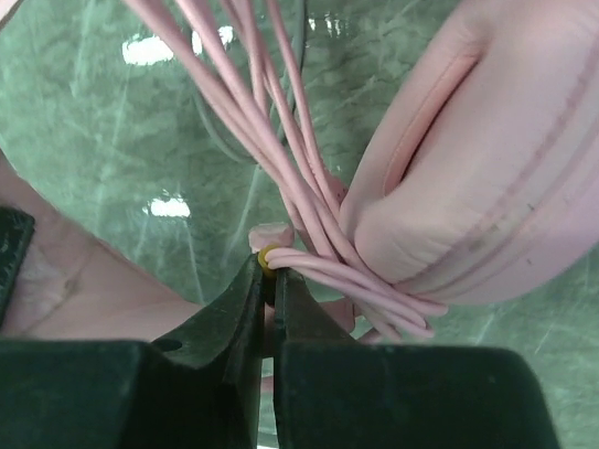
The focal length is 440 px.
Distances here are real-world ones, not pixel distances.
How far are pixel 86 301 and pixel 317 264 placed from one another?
0.089m

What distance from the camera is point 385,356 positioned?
34 mm

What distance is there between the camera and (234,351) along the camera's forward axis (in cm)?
7.4

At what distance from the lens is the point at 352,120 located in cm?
19.1

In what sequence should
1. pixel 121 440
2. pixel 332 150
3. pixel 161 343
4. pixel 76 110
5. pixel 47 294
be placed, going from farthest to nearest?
pixel 76 110 > pixel 332 150 > pixel 47 294 > pixel 161 343 > pixel 121 440

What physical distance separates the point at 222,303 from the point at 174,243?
0.142m

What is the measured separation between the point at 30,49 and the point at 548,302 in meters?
0.283

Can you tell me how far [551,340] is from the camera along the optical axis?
0.654ft

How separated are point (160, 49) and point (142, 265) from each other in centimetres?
11.6

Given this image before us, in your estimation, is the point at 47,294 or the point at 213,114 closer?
the point at 47,294

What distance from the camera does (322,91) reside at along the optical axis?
191 millimetres

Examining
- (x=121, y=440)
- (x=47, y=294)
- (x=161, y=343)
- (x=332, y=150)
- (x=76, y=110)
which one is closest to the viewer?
(x=121, y=440)

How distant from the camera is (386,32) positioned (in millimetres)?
177

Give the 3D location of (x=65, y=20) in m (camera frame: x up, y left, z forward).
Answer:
(0.103, 0.118, 0.210)

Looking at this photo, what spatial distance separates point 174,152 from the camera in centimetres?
21.7

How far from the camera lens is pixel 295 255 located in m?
0.124

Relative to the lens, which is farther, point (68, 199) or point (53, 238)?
point (68, 199)

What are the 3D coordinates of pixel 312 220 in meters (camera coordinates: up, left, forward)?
(0.001, -0.004, 0.122)

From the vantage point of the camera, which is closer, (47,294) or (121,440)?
(121,440)

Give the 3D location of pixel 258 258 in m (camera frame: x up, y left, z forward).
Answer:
(-0.011, 0.013, 0.137)

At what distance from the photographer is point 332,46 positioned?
0.184 metres

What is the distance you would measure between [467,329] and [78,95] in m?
0.227

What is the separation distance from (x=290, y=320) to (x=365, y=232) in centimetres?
3.5
